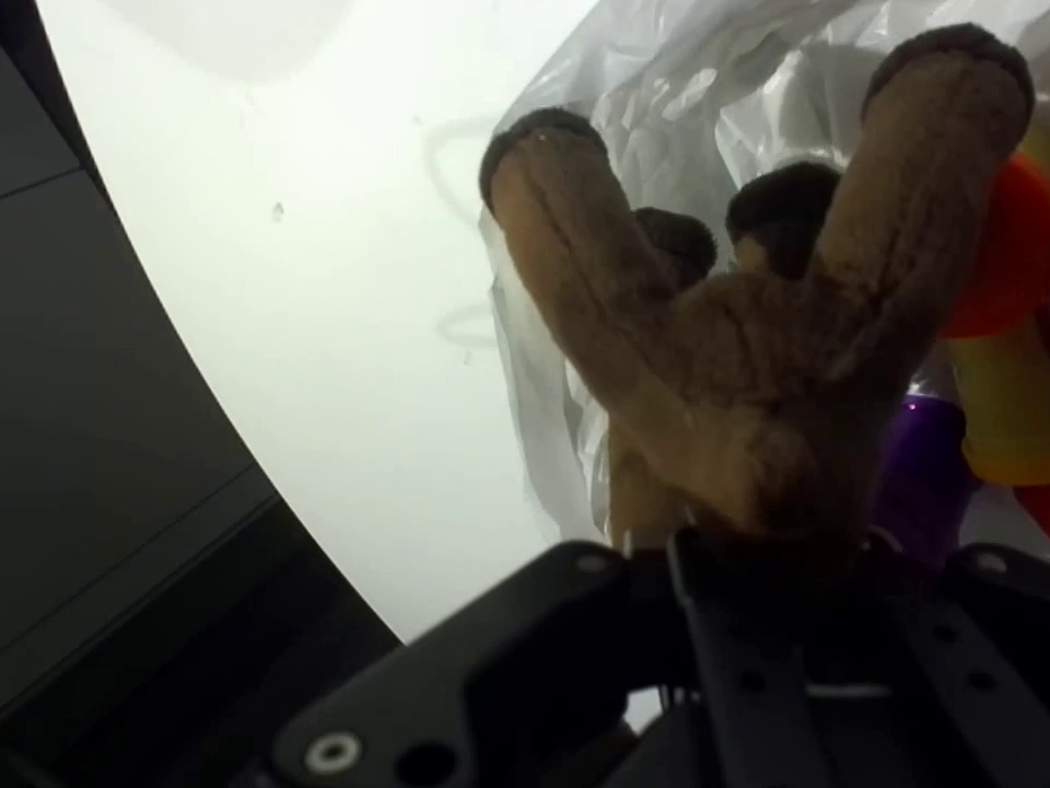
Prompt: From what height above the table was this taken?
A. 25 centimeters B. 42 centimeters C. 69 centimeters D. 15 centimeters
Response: A

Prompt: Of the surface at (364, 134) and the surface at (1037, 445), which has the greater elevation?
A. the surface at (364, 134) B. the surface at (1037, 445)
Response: B

